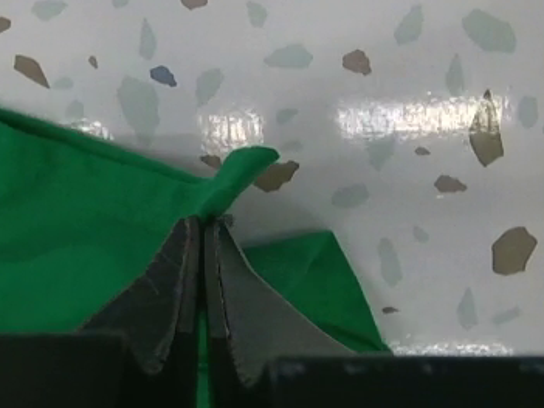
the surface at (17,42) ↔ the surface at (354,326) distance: 17 cm
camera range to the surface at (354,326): 23 cm
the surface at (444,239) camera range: 24 cm
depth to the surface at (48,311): 25 cm
